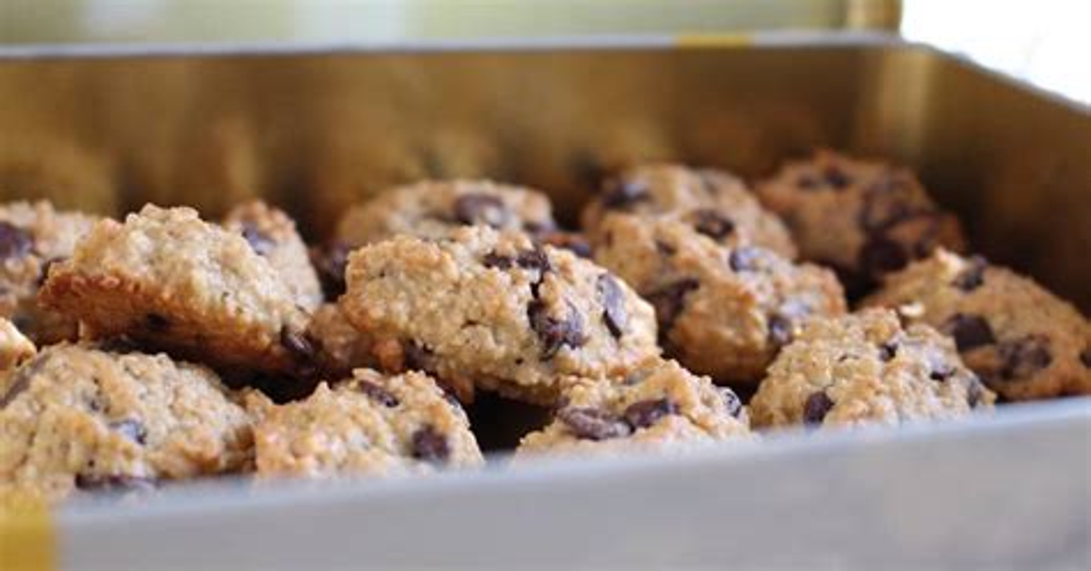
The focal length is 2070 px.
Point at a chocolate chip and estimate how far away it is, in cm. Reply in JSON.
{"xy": [113, 484], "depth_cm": 31.3}
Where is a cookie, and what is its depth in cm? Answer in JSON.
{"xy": [496, 311], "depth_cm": 34.4}
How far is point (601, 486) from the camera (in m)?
0.275
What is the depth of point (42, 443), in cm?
31.6
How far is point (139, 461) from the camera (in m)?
0.317
